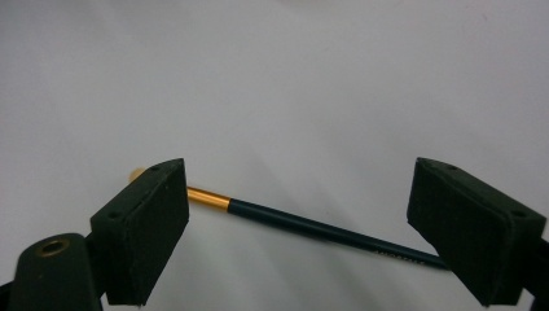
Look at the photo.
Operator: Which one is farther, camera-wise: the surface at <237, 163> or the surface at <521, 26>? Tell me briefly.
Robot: the surface at <521, 26>
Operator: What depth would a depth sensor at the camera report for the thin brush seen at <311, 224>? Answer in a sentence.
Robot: It's roughly 134mm from the lens.
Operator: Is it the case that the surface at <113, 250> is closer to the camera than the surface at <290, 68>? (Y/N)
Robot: Y.
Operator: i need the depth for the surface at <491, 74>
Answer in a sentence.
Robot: The surface at <491, 74> sits about 189mm away.
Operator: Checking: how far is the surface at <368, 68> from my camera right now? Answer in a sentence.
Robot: I'd say 189mm.
